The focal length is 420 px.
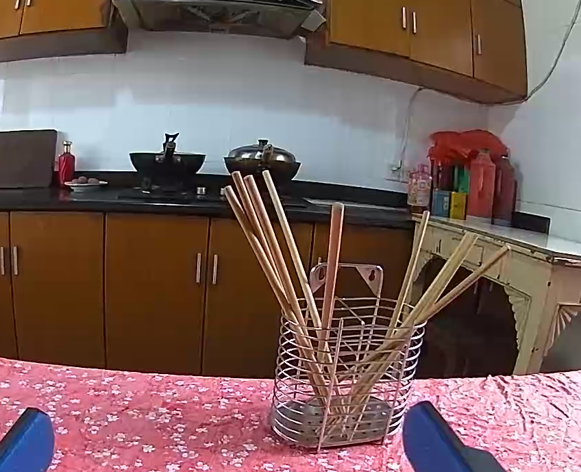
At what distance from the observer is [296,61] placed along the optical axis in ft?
6.582

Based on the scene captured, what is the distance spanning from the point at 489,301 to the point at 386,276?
1.652ft

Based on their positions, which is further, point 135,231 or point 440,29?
point 440,29

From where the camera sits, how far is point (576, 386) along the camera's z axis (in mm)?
564

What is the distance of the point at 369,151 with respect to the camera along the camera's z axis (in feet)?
7.014

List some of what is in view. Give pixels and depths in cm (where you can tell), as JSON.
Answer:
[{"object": "wire utensil holder", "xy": [346, 388]}, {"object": "kitchen counter", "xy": [94, 199], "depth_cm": 141.0}]

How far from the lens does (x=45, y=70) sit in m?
1.750

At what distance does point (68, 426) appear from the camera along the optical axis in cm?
33.8

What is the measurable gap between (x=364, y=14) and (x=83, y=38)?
1.214m

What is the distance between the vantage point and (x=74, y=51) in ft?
5.585

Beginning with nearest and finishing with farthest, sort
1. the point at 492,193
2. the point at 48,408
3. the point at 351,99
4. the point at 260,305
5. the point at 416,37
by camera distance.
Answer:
the point at 48,408 → the point at 260,305 → the point at 416,37 → the point at 492,193 → the point at 351,99

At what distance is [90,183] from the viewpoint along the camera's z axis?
176.9cm

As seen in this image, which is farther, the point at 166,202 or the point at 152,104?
the point at 152,104

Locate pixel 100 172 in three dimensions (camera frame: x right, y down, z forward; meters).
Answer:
(-0.897, -0.326, 1.873)

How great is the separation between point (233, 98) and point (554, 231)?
1655 mm

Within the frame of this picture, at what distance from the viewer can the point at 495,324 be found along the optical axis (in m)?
1.423

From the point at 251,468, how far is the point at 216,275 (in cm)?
118.7

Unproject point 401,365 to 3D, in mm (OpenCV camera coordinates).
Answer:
(111, 122, 387)
